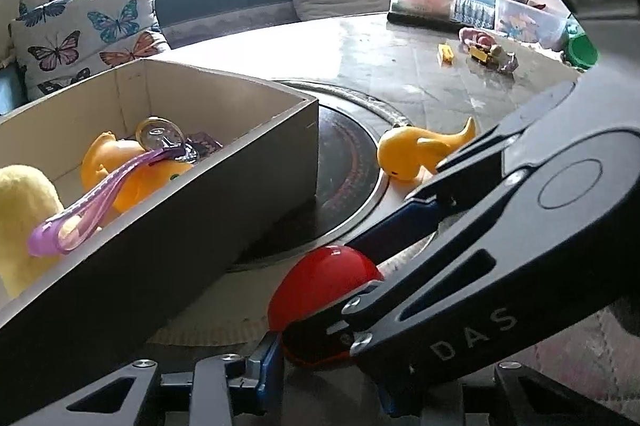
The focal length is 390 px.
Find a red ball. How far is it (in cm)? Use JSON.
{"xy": [328, 271], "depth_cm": 17.2}
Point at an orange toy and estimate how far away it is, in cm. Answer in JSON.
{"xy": [108, 152], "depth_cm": 19.7}
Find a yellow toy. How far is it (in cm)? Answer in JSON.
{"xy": [408, 147], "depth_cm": 25.9}
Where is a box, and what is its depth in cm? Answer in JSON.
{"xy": [134, 274], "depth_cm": 14.8}
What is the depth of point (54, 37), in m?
1.07
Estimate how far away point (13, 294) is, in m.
0.14
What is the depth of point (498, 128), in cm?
16.4
